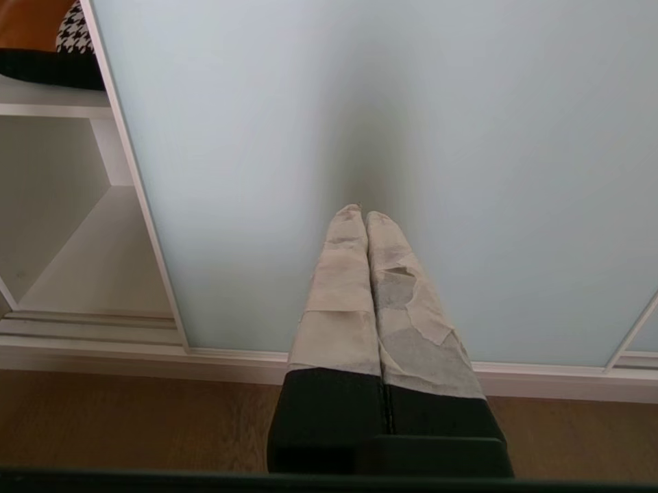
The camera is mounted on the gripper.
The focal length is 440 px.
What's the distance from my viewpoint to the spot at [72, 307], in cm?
About 92cm.
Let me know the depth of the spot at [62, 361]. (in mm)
About 877mm.
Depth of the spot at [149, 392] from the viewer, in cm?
About 86cm.
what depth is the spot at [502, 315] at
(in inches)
About 29in.
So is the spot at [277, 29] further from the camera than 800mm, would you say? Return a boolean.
False
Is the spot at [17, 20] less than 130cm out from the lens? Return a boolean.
True
